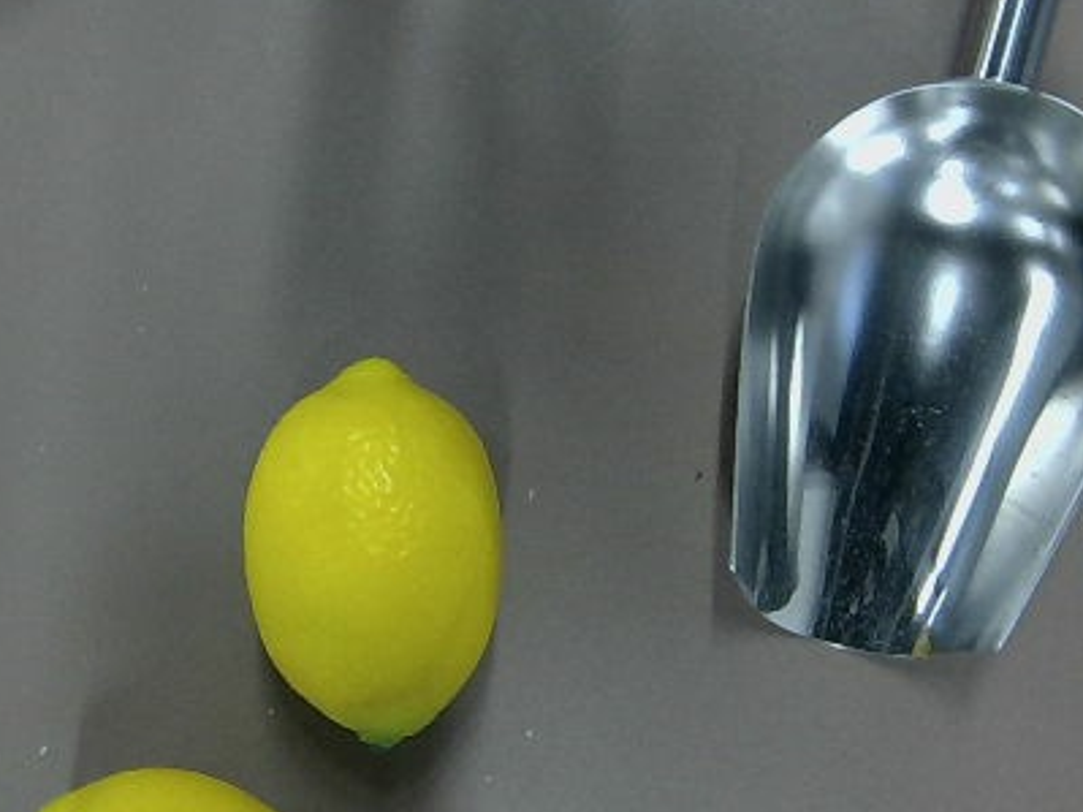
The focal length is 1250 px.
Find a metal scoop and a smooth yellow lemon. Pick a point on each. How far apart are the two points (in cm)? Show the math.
Metal scoop: at (962, 291), depth: about 31.8 cm
Smooth yellow lemon: at (370, 495), depth: about 29.0 cm
Gap across the image: about 15.6 cm
Depth gap = 31.8 - 29.0 = 2.8 cm
Distance = sqrt(gap across the image^2 + depth gap^2) = sqrt(15.6^2 + 2.8^2) = 15.8 cm
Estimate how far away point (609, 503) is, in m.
0.346
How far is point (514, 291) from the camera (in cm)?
35.7
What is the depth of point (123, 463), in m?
0.360
